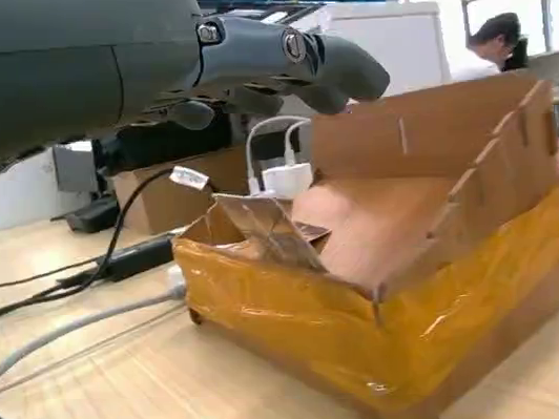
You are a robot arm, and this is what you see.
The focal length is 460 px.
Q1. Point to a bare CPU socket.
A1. I can't see the bare CPU socket here.

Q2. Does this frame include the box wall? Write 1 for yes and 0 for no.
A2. 1

